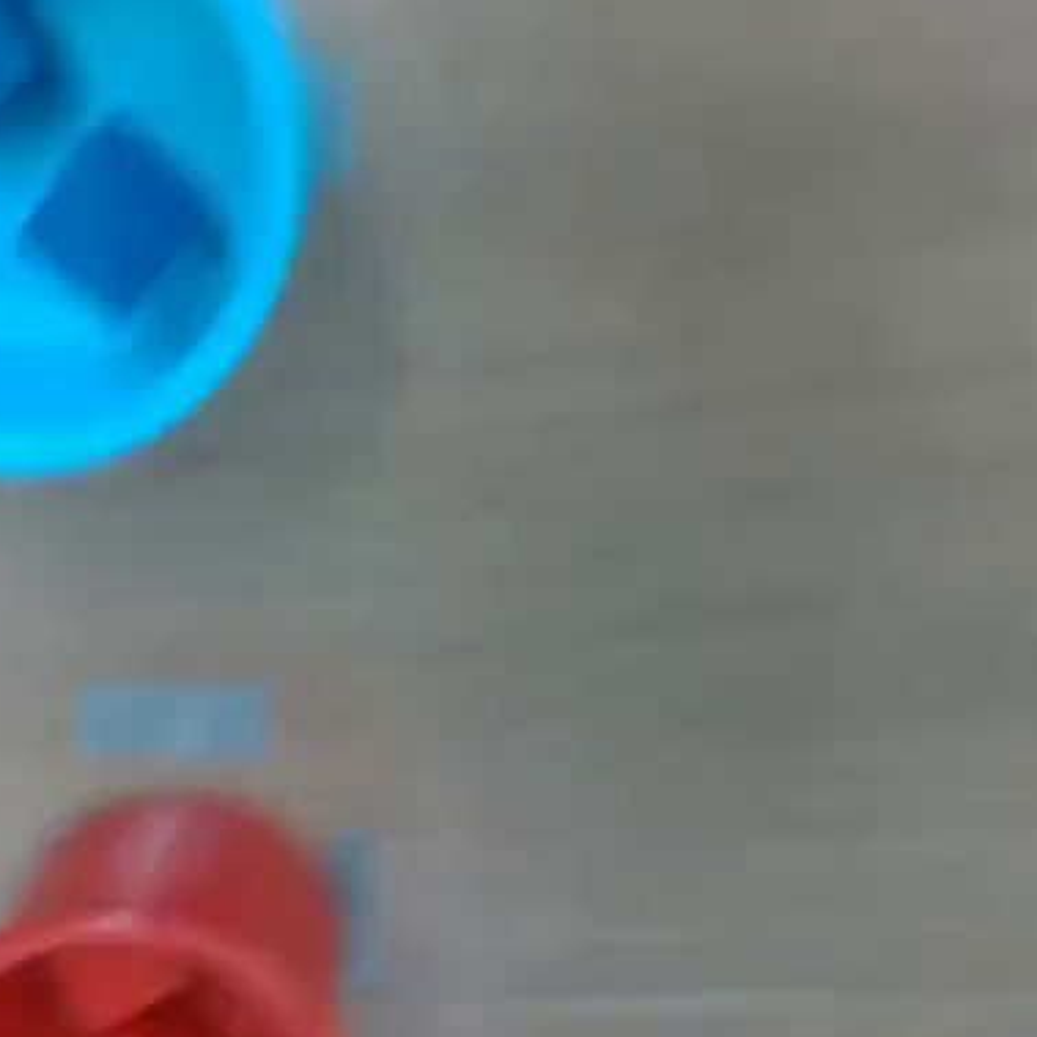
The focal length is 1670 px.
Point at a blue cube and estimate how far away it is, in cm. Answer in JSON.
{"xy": [122, 215], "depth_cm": 31.7}
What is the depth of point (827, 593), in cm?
36.6
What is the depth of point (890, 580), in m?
0.364
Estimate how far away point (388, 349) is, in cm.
35.2
